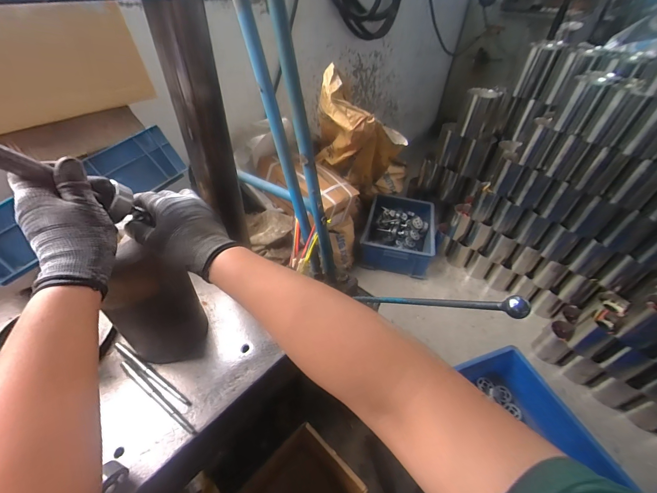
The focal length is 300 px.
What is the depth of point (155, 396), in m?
0.48
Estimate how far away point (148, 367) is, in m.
0.51
